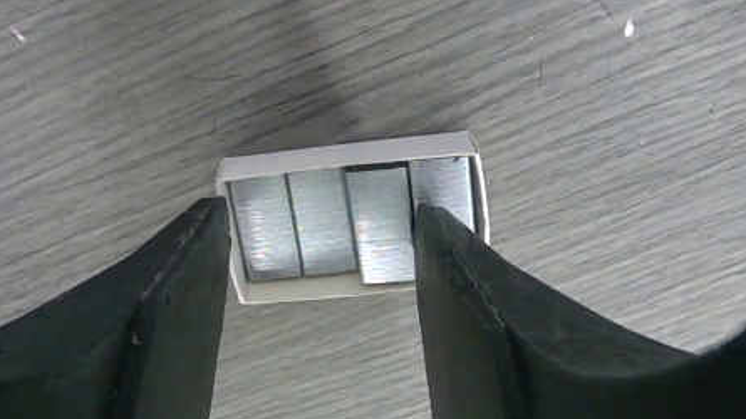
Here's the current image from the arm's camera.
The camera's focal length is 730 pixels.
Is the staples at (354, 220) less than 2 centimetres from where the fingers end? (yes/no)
Yes
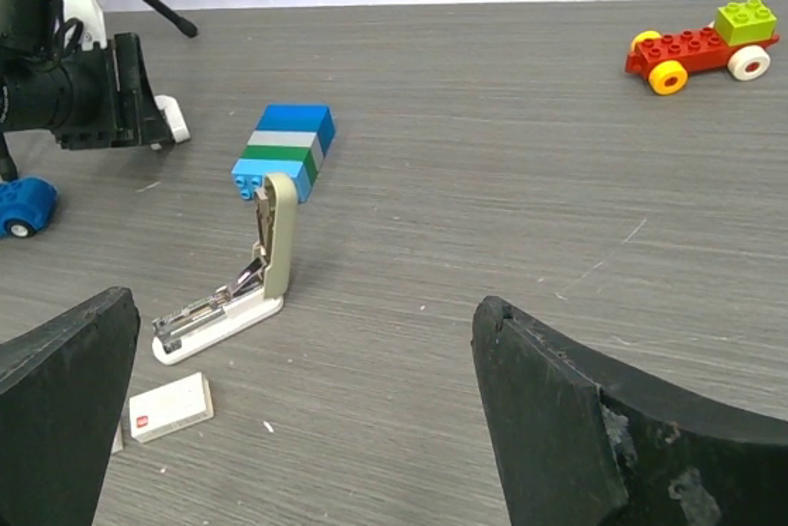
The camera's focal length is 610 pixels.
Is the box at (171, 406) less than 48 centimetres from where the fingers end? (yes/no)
Yes
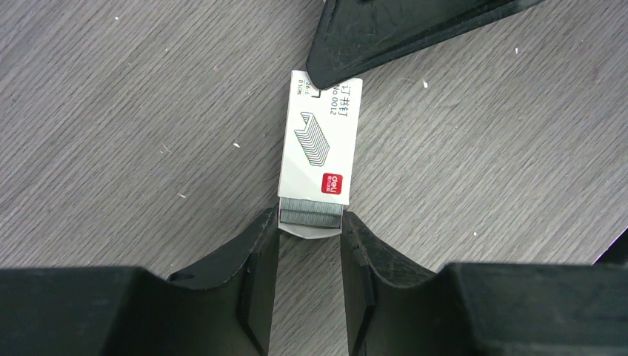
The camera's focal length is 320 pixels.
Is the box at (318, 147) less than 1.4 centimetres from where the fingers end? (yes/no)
No
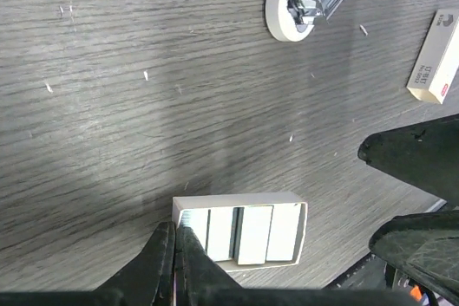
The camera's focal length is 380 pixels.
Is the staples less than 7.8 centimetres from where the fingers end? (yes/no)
Yes
